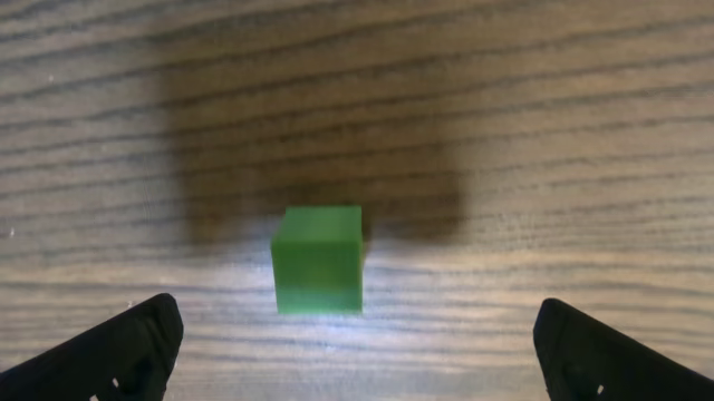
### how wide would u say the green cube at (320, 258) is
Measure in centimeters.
2.7 centimeters.

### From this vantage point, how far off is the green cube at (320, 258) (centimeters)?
10.7 centimeters.

